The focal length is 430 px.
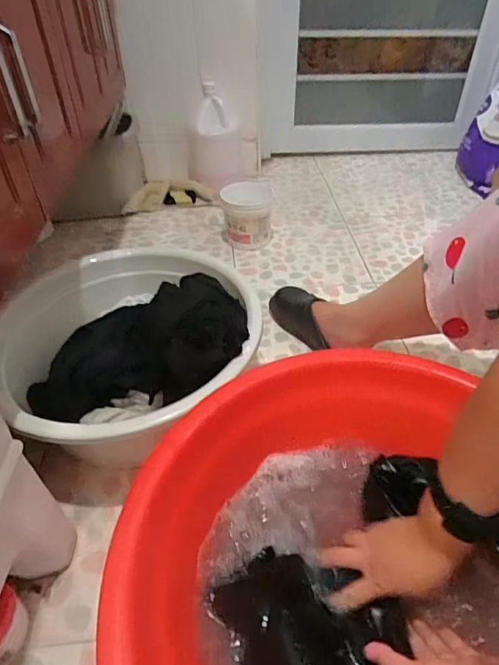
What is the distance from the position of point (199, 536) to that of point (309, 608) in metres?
0.138

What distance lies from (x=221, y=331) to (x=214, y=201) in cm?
71.9

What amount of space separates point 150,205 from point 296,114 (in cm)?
52.2

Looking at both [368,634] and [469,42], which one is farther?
[469,42]

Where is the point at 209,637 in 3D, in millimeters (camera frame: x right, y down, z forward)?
(-39, 303, 441)

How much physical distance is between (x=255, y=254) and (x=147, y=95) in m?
0.651

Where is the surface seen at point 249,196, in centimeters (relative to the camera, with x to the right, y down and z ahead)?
(0.0, -31.5, 99.5)

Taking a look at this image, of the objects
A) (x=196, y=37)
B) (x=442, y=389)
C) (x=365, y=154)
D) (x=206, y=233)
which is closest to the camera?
(x=442, y=389)

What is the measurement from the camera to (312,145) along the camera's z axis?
1.373 m

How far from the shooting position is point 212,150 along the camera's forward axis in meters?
1.304

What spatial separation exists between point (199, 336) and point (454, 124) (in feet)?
4.216

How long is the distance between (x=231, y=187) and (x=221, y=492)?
2.331ft

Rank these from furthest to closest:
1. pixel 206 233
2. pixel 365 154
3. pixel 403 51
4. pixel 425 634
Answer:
pixel 365 154 → pixel 403 51 → pixel 206 233 → pixel 425 634

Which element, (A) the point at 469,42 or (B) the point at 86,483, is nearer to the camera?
(B) the point at 86,483

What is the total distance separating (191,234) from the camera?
1.107 meters

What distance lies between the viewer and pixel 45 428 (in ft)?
1.637

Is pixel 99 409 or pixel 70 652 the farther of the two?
pixel 99 409

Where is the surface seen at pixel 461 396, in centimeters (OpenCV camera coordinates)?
(26.0, 7.8, 52.5)

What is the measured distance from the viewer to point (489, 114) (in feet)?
3.965

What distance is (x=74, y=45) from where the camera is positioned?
0.881 m

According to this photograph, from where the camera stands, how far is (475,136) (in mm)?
1244

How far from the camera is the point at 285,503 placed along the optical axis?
54.1cm

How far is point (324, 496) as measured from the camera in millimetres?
550
